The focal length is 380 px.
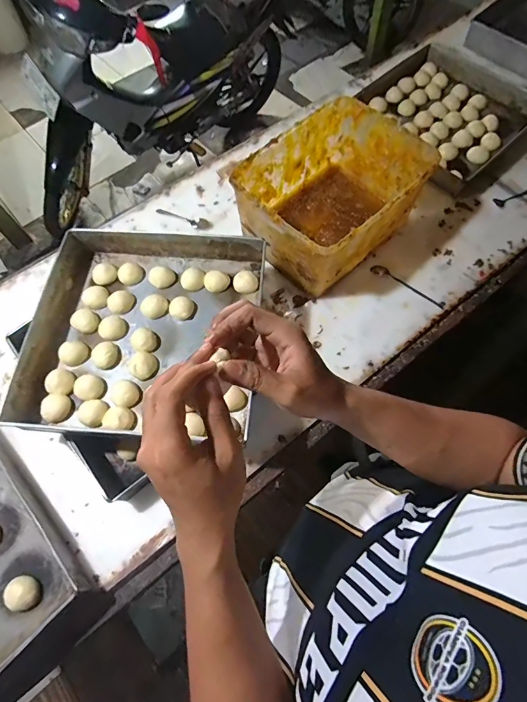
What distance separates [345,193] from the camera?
3.174ft

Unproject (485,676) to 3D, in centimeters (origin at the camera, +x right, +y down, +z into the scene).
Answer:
(11.4, 16.8, 19.4)

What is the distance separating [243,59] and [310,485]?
245.3cm

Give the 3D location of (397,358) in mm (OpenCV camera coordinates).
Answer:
(285, 16, 803)

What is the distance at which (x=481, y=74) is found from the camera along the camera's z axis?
1092mm

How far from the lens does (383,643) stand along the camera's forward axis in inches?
10.22

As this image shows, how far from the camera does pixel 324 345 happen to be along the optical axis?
31.89 inches

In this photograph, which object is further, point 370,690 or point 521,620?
point 370,690

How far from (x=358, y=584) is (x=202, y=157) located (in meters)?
2.527

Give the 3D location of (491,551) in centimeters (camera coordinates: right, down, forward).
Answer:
(14.9, 13.1, 24.6)

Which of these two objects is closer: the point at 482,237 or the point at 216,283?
the point at 216,283

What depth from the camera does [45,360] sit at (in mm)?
705

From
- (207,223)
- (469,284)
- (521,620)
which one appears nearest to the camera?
(521,620)

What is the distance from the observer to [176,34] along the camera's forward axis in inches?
77.84

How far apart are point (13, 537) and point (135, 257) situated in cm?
58.1

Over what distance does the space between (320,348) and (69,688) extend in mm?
1569

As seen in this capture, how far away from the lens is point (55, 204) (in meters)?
1.849

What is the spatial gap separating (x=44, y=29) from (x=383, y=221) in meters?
1.654

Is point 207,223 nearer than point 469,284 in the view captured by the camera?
No

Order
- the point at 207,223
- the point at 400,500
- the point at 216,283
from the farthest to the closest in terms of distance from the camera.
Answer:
1. the point at 207,223
2. the point at 216,283
3. the point at 400,500

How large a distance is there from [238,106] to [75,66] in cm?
116.1

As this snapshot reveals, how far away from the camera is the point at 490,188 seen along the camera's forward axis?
0.979 meters

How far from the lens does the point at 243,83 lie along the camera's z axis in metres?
2.366
